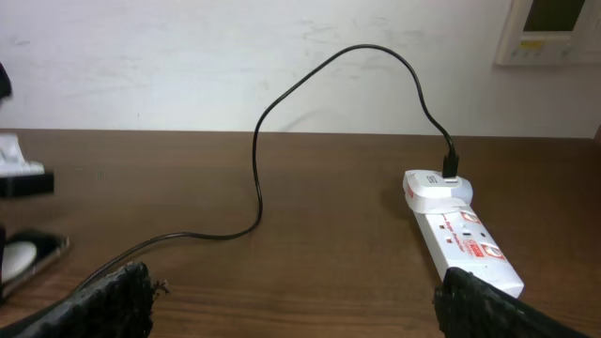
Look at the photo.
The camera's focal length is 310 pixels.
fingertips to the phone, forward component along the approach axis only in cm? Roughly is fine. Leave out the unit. 19
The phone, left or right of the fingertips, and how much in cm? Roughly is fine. 28 to the left
